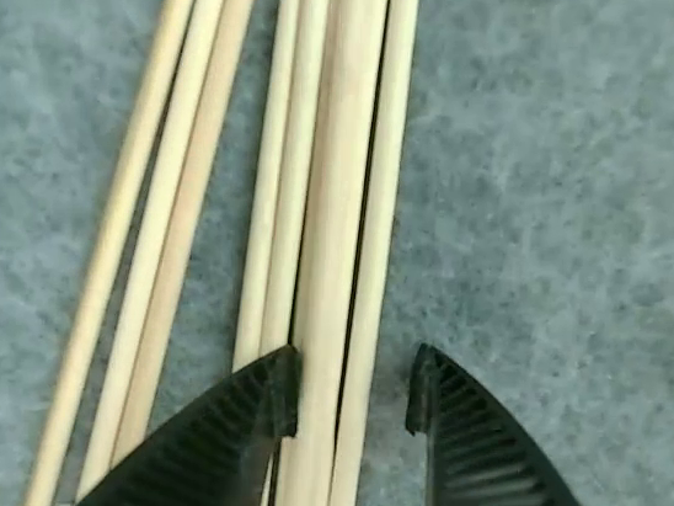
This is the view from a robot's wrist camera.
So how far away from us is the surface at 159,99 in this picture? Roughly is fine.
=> It's about 12 cm away.
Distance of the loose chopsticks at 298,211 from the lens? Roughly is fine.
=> Its depth is about 12 cm.
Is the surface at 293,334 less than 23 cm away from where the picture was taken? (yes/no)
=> Yes.
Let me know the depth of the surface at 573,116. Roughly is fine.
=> Roughly 12 cm from the viewpoint.
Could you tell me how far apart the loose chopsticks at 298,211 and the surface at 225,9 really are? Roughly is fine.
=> approx 4 cm
